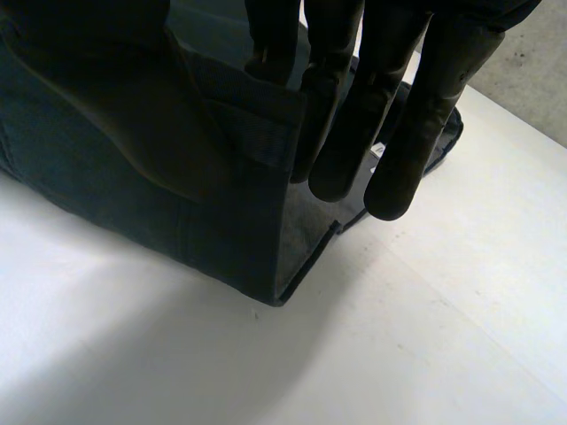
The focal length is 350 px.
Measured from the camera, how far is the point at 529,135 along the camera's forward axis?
1.762 feet

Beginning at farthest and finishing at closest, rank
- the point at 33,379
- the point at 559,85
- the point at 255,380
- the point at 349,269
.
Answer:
the point at 559,85, the point at 349,269, the point at 255,380, the point at 33,379

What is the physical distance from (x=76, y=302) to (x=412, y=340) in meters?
0.151

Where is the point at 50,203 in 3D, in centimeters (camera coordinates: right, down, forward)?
(-10.2, -0.3, 15.3)

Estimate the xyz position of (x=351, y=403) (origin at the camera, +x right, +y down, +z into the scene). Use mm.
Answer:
(28, 77, 138)

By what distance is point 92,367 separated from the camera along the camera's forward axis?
117mm

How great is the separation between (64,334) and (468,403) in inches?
6.80

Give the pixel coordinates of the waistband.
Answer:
(267, 133)

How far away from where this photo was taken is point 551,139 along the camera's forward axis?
56.5cm

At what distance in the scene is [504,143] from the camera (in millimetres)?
458

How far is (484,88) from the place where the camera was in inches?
24.29

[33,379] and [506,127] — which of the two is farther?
[506,127]

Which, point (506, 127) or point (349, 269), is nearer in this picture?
point (349, 269)

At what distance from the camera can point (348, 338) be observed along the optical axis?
6.26 inches

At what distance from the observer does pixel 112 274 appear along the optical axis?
0.142 m

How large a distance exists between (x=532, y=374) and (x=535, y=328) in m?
0.039

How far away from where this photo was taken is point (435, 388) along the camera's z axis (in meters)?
0.158
